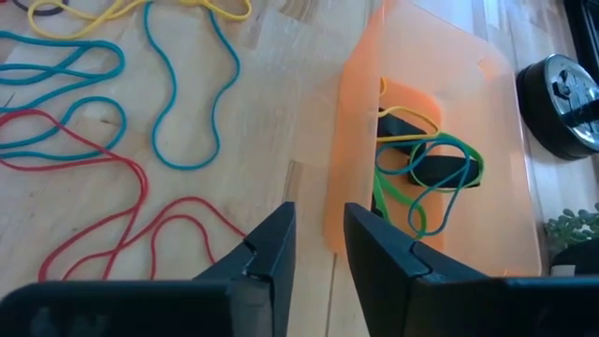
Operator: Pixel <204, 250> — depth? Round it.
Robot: 18 centimeters
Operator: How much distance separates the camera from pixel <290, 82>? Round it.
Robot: 24 centimeters
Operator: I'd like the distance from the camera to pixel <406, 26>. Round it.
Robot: 23 centimeters
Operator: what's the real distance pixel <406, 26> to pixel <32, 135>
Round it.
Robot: 26 centimeters
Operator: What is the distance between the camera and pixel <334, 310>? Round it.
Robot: 20 centimeters
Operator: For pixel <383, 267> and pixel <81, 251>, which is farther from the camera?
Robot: pixel <81, 251>
